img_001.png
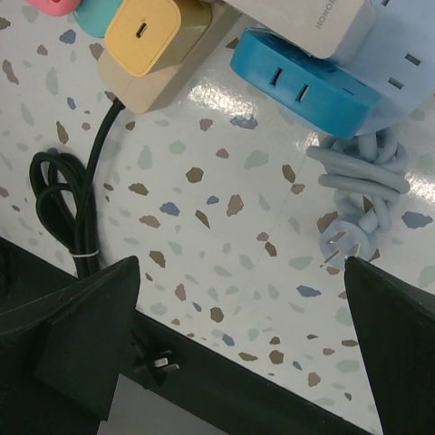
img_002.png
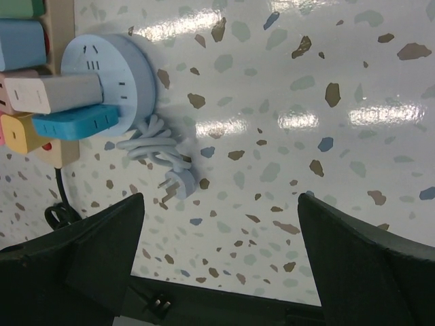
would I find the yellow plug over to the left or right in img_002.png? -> Left
